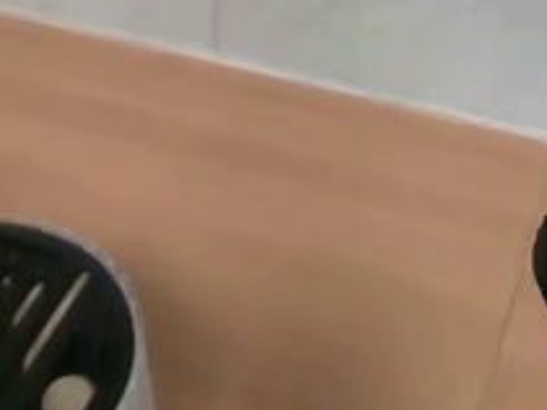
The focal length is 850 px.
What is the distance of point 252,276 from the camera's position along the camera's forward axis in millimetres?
648

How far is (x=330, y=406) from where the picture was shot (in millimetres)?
562

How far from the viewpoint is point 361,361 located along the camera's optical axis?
1.939ft

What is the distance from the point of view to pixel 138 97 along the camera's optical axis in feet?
2.557

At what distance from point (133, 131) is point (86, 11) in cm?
15.3

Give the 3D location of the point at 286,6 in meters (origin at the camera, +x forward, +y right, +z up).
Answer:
(0.736, 0.007, 0.167)

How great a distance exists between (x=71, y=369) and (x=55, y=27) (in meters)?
0.598

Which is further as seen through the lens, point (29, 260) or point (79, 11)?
point (79, 11)

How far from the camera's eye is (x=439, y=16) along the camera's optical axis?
69.1 cm

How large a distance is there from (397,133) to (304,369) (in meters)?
0.237

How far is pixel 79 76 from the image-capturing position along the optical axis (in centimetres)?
80.3

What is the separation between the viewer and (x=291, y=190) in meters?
0.703

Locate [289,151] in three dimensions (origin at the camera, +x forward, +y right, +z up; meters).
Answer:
(0.722, 0.010, 0.044)

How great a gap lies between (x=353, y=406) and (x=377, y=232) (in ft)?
0.524

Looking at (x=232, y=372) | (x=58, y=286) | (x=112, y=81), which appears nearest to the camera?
(x=58, y=286)

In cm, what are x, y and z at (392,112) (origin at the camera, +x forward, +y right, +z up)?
(73.7, 9.6, 7.6)

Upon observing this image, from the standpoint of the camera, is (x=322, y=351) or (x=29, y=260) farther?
(x=322, y=351)

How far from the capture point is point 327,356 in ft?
1.949

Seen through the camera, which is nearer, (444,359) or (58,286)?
(58,286)

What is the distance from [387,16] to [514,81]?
0.112 m

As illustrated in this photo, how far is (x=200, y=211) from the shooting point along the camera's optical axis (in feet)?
2.290

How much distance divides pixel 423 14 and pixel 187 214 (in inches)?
9.57

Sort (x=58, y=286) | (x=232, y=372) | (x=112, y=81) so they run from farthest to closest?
(x=112, y=81), (x=232, y=372), (x=58, y=286)
